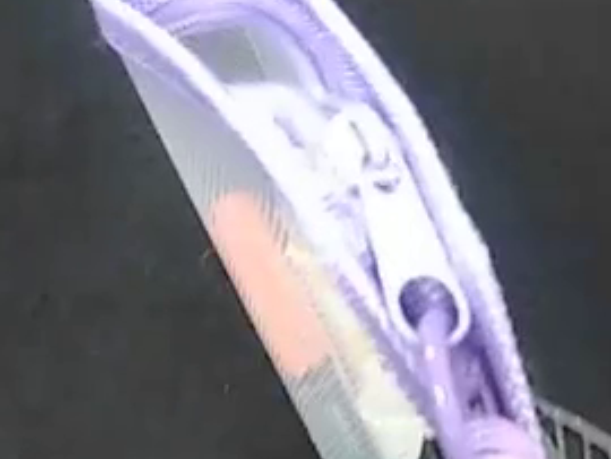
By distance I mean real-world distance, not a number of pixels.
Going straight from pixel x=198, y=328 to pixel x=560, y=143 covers 134 millimeters.
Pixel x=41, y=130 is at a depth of 298 millimeters.
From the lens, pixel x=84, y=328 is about 297 millimeters away.
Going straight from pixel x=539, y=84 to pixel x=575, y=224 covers 48 millimeters.
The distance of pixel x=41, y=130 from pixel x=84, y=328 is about 56 millimeters.
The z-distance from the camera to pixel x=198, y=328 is 305 millimeters.
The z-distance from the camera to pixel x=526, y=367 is 332 millimeters.
